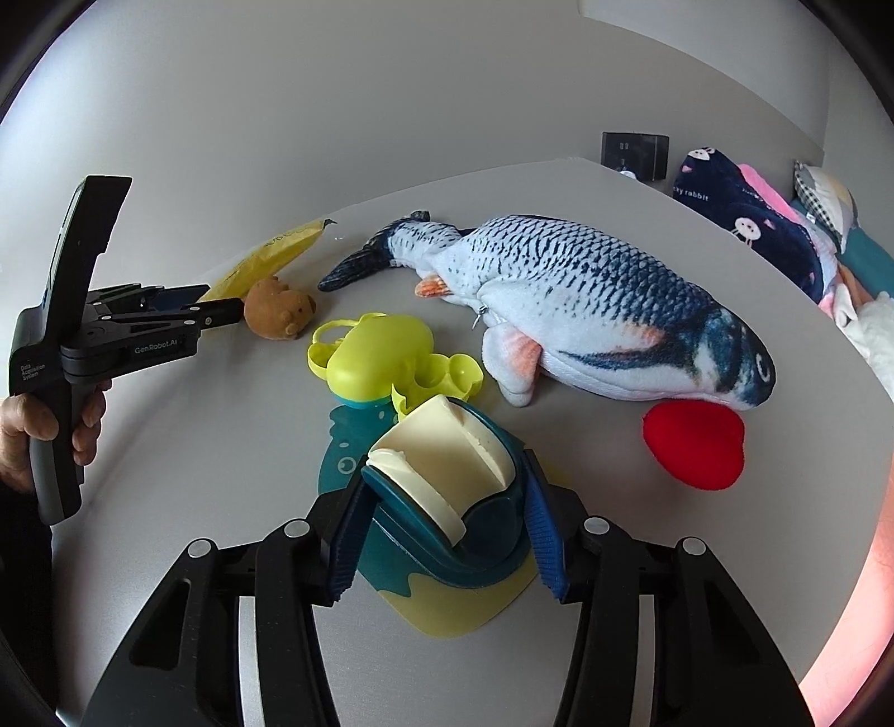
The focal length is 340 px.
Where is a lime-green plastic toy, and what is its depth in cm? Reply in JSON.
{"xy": [386, 357], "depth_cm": 13.3}
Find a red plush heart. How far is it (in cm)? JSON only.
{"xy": [697, 440], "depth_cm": 9.8}
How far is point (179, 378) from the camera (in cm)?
18.7
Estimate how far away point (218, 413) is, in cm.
16.4
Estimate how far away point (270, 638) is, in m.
0.039
